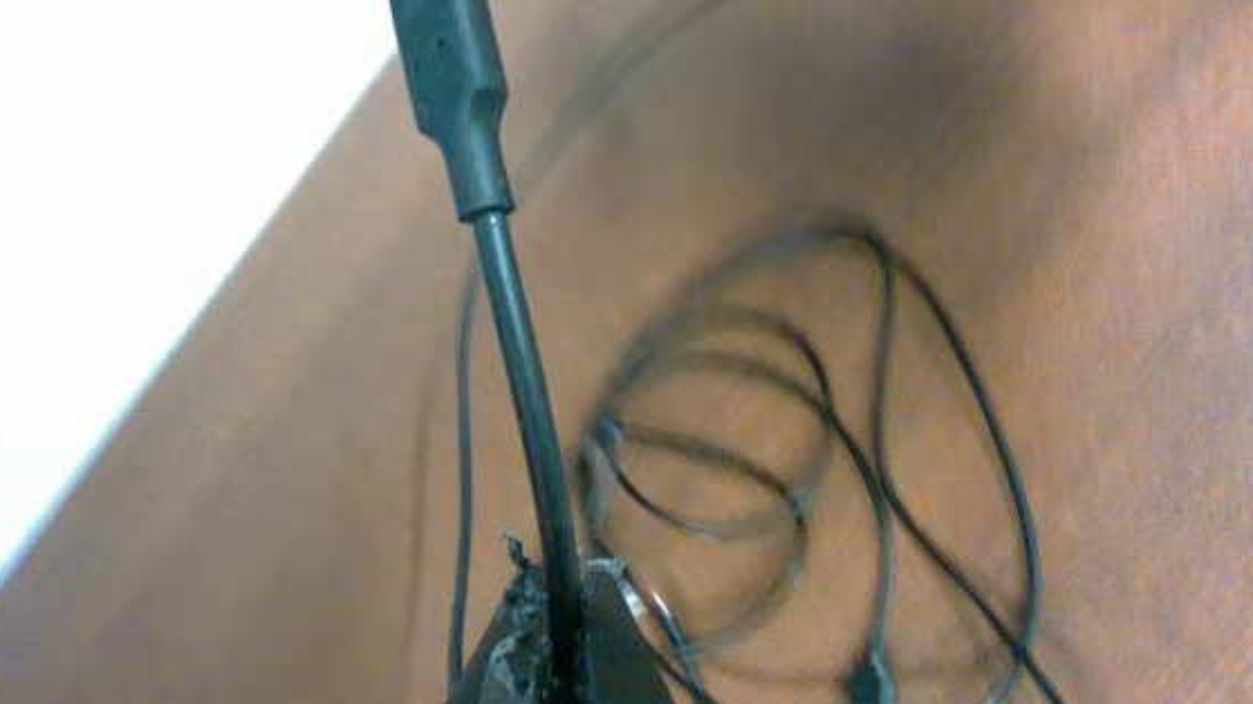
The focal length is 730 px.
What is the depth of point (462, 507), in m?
0.368
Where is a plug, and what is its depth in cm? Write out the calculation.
Location: (451, 59)
Edges: (408, 89), (500, 67)
Size in pixels = √((500 − 408)² + (89 − 67)²) = 95 px
True size ≈ 1.2 cm
Distance from the camera = focal length × true size ÷ size in pixels = 730 × 1.2 ÷ 95 = 9.2 cm
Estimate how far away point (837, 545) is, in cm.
27.4
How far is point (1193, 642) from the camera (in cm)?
21.6
